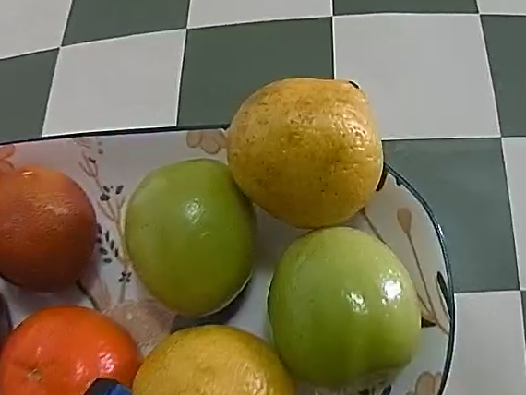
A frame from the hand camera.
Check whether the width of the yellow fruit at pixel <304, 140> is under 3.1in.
yes
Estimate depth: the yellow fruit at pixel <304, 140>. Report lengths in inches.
7.3in
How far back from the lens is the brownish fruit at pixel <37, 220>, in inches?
7.8in
